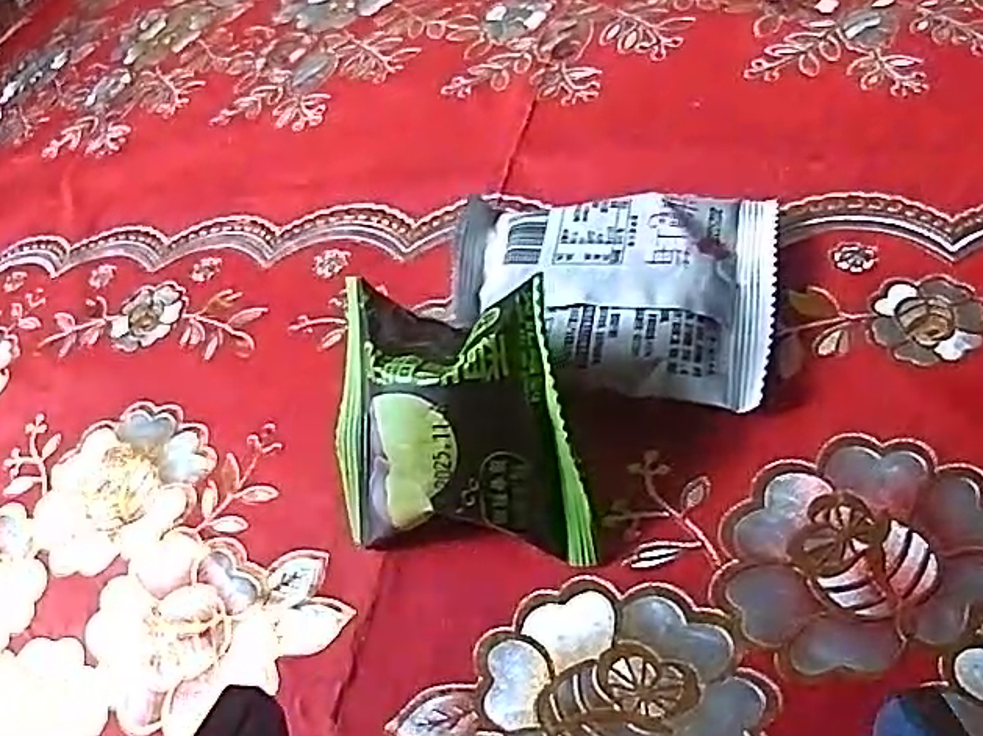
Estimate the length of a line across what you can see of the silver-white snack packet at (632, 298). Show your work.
Physical size ≈ 8.2 cm
Opposite edges: (452, 288), (774, 306)
Size in the image = √((774 − 452)² + (306 − 288)²) = 323 px
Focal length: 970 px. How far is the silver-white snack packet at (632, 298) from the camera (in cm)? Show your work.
Depth = focal length × physical size / size in the image = 970 × 8.2 / 323 = 24.6 cm
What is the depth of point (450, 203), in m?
0.288
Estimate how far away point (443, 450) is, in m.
0.201
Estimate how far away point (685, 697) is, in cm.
19.2
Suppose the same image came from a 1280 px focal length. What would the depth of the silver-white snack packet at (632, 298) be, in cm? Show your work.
Depth = focal length × physical size / size in the image = 1280 × 8.2 / 323 = 32.5 cm
